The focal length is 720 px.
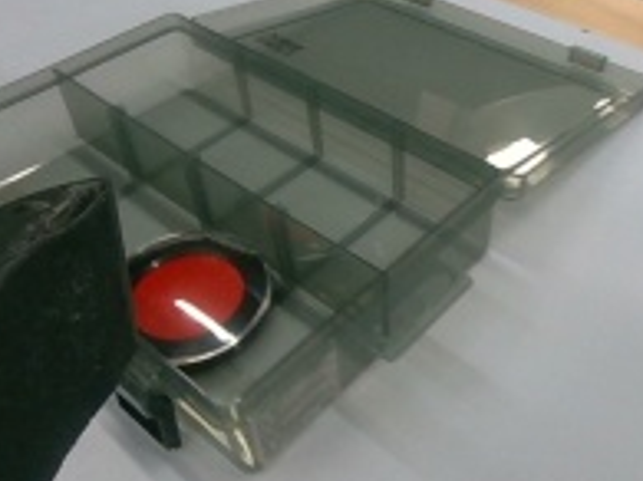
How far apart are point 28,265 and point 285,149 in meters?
0.272

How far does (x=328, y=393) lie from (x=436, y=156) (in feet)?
0.332

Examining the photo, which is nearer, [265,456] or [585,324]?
[265,456]

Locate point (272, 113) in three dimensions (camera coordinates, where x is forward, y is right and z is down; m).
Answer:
(0.344, -0.022, -0.060)

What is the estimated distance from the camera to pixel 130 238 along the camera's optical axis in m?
0.306

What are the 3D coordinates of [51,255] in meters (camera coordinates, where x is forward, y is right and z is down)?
(0.075, -0.026, 0.001)

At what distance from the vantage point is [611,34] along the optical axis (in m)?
0.427

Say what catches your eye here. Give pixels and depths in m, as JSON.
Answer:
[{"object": "red disc", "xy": [186, 298], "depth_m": 0.269}]

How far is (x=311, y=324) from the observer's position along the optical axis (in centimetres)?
26.3

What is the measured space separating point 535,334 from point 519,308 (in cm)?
1.3

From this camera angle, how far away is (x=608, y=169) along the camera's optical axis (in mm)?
311

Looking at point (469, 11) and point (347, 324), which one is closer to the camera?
point (347, 324)

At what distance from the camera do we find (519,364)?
243 mm

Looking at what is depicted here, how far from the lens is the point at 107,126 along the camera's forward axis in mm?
323

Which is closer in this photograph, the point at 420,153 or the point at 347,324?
the point at 347,324

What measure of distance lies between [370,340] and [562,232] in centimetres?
10.2

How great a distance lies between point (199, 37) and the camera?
1.167 feet

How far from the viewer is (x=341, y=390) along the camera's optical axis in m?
0.242
